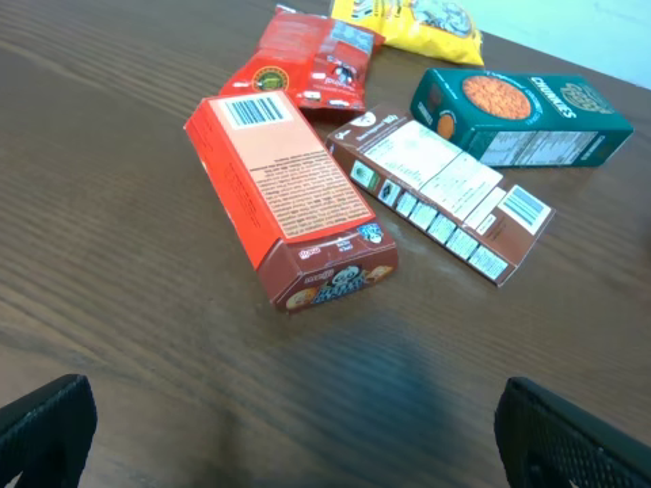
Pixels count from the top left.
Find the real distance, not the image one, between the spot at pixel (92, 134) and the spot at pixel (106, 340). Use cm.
The spot at pixel (92, 134) and the spot at pixel (106, 340) sit about 15.6 cm from each other.
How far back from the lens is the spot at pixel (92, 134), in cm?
The spot at pixel (92, 134) sits 28.9 cm from the camera.
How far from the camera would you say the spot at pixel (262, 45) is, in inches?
From the lens, the spot at pixel (262, 45) is about 14.0 in away.
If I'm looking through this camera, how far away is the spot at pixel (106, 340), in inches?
The estimated depth of the spot at pixel (106, 340) from the camera is 8.1 in.
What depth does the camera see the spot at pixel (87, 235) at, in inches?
In camera coordinates, the spot at pixel (87, 235) has a depth of 9.5 in.
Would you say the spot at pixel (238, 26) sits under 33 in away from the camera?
yes
